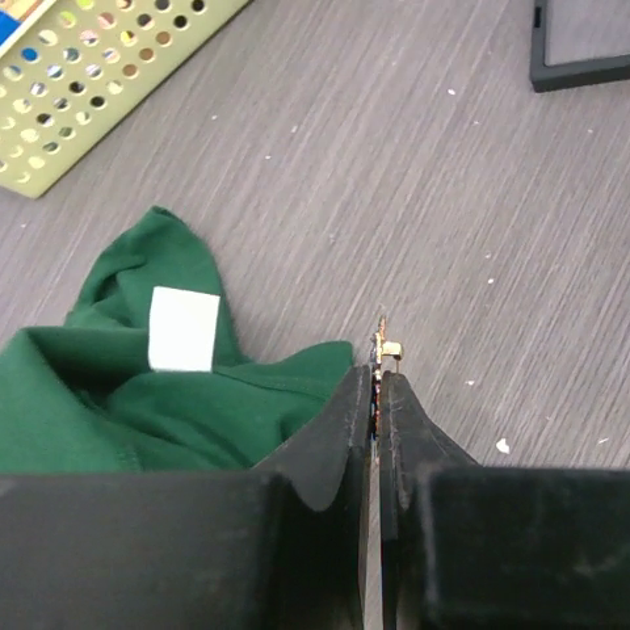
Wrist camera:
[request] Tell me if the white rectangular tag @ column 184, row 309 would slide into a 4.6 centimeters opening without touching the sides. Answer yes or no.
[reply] yes
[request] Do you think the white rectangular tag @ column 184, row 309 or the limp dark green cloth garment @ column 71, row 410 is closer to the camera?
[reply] the limp dark green cloth garment
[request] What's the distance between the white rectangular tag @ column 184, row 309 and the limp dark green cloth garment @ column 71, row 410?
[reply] 5.4 centimeters
